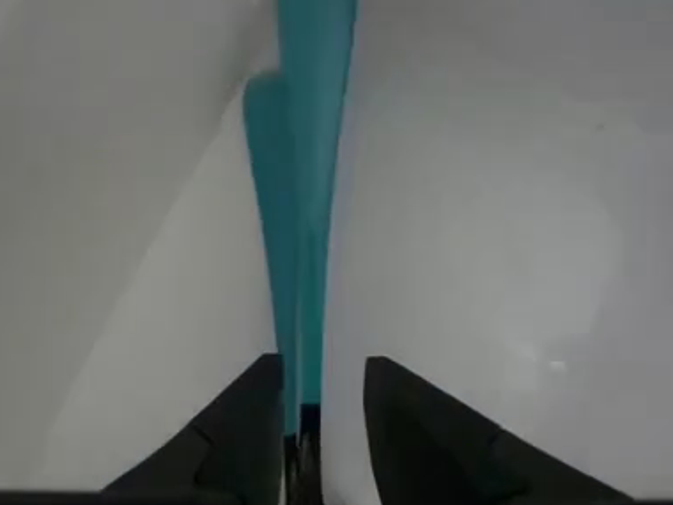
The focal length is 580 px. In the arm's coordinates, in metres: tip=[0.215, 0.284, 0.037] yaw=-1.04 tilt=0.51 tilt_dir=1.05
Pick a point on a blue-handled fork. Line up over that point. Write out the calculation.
Blue-handled fork: at (305, 176)
Spot straight below the gripper: (366, 376)
Error right in the picture ≈ -0.010 m
Error up in the picture ≈ 0.048 m
Picture right, in the arm's axes = (cos(yaw), sin(yaw)) = (cos(-1.04), sin(-1.04)) = (0.506, -0.862)
Picture up, in the arm's axes = (-sin(yaw), cos(yaw)) = (0.862, 0.506)
Move = error right * picture right + error up * picture up = -0.010 * (0.506, -0.862) + 0.048 * (0.862, 0.506) = (0.036, 0.033) m
Target = tip + move = (0.215, 0.284) + (0.036, 0.033) = (0.251, 0.317) m
Length of the move = sqrt(0.036^2 + 0.033^2) = 0.049 m
Already lined up (within 0.02 m)? 0.049 >= 0.02, so no
